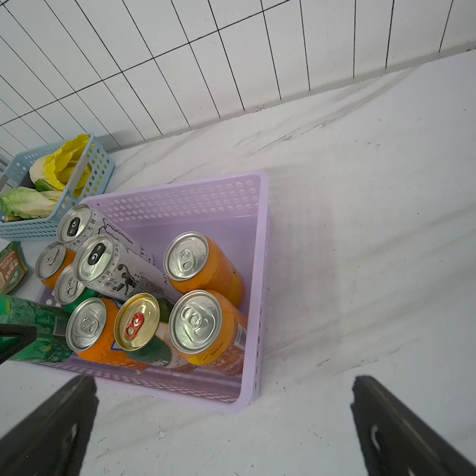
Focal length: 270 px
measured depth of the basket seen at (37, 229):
0.543 metres.
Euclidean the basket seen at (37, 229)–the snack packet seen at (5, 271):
0.139 metres.
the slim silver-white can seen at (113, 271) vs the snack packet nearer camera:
The slim silver-white can.
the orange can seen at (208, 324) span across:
0.074 metres.
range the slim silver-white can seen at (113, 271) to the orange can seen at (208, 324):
0.118 metres.
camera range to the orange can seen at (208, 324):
0.240 metres.
